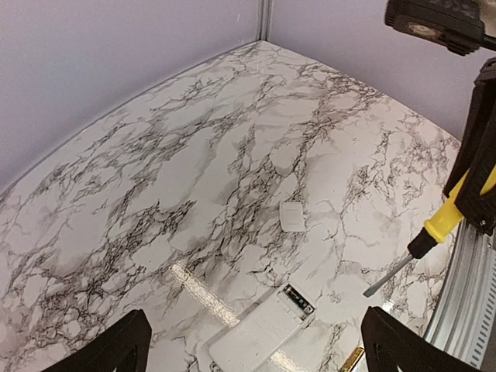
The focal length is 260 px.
Is the strip of image to the left of the yellow-handled screwdriver at [437, 228] wider than the strip to its right?
Answer:
yes
A curtain drawn across the picture starting from the left side would cover which first, the white remote control at [256, 341] or the coppery-gold battery at [349, 361]?
Answer:
the white remote control
Horizontally in the camera view, the space between the white remote control at [256, 341] and the coppery-gold battery at [349, 361] lies on which side of the coppery-gold battery at [349, 361], left or right?
Answer:
left
The yellow-handled screwdriver at [437, 228] should sit in the middle of the final image. Adding canvas is not allowed, only trimming: which side, left or right?
Answer:
left
